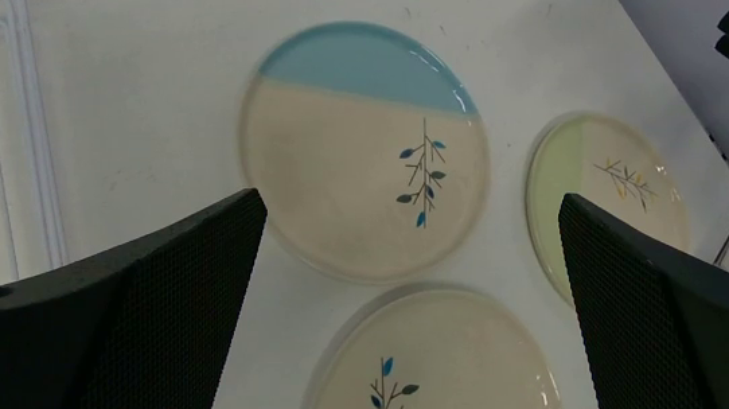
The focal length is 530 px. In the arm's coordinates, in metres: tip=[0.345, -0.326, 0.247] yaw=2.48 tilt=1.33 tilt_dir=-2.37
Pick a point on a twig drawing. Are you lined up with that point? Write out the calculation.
Twig drawing: pixel (425, 174)
Going straight down, the gripper lands at: (249, 293)
Error right in the image ≈ 0.124 m
Error up in the image ≈ 0.101 m
Image right, in the arm's axes = (cos(yaw), sin(yaw)) = (cos(2.48), sin(2.48)) = (-0.789, 0.614)
Image up, in the arm's axes = (-sin(yaw), cos(yaw)) = (-0.614, -0.789)
Move = error right * image right + error up * image up = 0.124 * (-0.789, 0.614) + 0.101 * (-0.614, -0.789) = (-0.160, -0.004) m
Target = tip + move = (0.345, -0.326) + (-0.160, -0.004) = (0.185, -0.330) m
Distance to move = sqrt((-0.160)^2 + (-0.004)^2) = 0.160 m
Lined up (within 0.02 m)? 0.160 >= 0.02, so no
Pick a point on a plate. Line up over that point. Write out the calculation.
Plate: pixel (363, 140)
Going straight down, the gripper lands at: (249, 293)
Error right in the image ≈ 0.069 m
Error up in the image ≈ 0.118 m
Image right, in the arm's axes = (cos(yaw), sin(yaw)) = (cos(2.48), sin(2.48)) = (-0.789, 0.614)
Image up, in the arm's axes = (-sin(yaw), cos(yaw)) = (-0.614, -0.789)
Move = error right * image right + error up * image up = 0.069 * (-0.789, 0.614) + 0.118 * (-0.614, -0.789) = (-0.127, -0.051) m
Target = tip + move = (0.345, -0.326) + (-0.127, -0.051) = (0.218, -0.377) m
Distance to move = sqrt((-0.127)^2 + (-0.051)^2) = 0.137 m
Lined up before the move (within 0.02 m)? 0.137 >= 0.02, so no
